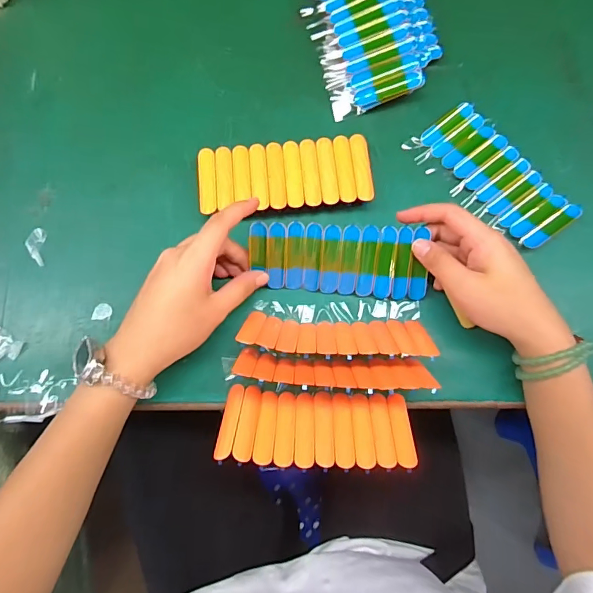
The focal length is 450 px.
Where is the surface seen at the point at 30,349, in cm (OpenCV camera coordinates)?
(-23.2, 4.6, 39.1)

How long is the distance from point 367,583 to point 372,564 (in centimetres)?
2.9

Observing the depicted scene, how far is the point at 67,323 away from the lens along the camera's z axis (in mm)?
393

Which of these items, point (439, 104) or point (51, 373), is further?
point (439, 104)

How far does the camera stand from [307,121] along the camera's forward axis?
0.437m

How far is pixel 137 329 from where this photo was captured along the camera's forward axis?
33.1 cm

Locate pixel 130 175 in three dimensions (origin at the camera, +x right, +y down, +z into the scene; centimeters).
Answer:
(-15.6, -11.3, 42.1)

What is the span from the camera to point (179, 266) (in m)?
0.332

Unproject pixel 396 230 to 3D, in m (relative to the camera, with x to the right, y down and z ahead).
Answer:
(0.082, -0.054, 0.369)

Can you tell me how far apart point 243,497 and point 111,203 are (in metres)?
0.340

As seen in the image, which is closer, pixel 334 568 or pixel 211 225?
pixel 211 225

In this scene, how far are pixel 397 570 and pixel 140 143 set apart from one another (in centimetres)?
47.1

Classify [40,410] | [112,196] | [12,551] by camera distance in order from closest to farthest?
[12,551] < [40,410] < [112,196]

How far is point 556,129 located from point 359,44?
210mm

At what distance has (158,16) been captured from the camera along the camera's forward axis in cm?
46.6

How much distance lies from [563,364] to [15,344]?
0.443 metres

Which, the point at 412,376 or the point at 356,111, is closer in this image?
the point at 412,376

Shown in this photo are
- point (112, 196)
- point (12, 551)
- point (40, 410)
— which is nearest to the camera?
point (12, 551)

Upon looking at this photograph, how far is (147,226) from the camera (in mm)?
409

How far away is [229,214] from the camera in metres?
0.343

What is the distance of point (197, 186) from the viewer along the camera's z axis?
1.336 ft

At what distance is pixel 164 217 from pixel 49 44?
0.238 m

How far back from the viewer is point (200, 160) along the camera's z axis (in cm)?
41.0
